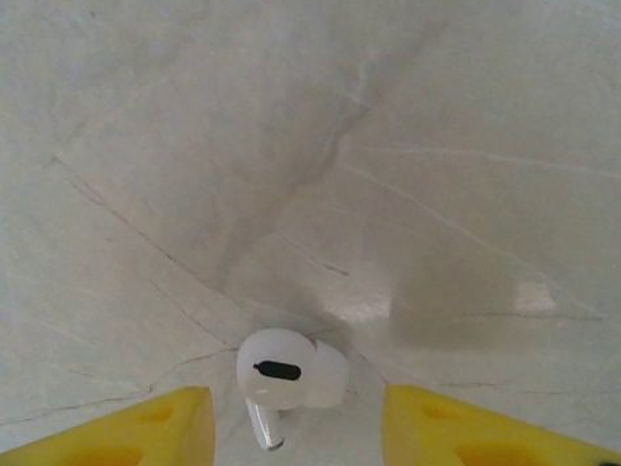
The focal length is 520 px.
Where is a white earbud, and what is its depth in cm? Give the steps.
Pixel: (286, 372)
Edge pixels: (245, 397), (347, 363)
Span in the image = sqrt((347 - 245)^2 + (397 - 363)^2) = 108 px
True span ≈ 2.2 cm
Distance = focal length * true span / span in the image = 520 * 2.2 / 108 = 10.6 cm
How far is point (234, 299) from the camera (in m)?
0.108
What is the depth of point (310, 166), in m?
0.092
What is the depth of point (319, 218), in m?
0.096
